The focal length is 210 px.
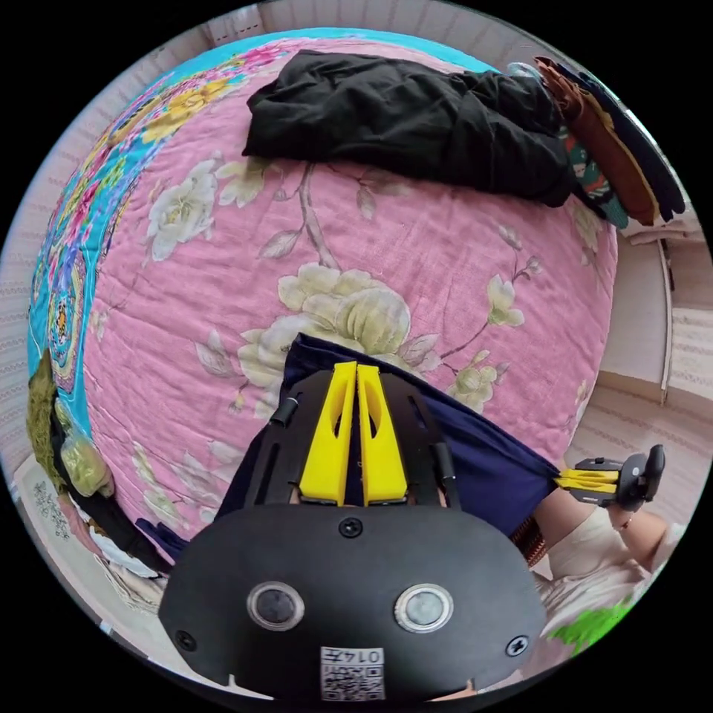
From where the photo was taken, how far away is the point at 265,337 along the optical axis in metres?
0.185

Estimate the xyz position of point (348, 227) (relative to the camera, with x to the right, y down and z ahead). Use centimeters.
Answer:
(-1.1, -13.1, 17.7)

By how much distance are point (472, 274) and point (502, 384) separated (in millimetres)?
130

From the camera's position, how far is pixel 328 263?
182 mm

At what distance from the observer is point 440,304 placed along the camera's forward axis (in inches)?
7.69

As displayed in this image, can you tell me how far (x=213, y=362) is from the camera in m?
0.181

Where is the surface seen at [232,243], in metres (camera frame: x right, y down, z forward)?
(-0.128, -0.119, 0.165)

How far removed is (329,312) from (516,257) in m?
0.237

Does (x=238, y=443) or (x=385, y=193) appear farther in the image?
(x=238, y=443)

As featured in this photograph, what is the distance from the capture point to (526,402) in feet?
0.722

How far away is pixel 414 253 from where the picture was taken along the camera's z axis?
18.6 centimetres

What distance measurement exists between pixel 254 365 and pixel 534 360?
1.076 feet

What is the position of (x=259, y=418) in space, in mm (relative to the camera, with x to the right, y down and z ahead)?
(-103, 56, 194)

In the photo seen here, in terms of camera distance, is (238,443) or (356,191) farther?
(238,443)

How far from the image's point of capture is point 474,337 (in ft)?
0.662

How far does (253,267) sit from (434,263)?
178 mm

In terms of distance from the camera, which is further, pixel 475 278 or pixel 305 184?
pixel 475 278

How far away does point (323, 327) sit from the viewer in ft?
0.619

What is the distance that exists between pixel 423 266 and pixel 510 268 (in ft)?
0.387

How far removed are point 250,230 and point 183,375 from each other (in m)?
0.168

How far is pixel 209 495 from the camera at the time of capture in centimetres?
19.9
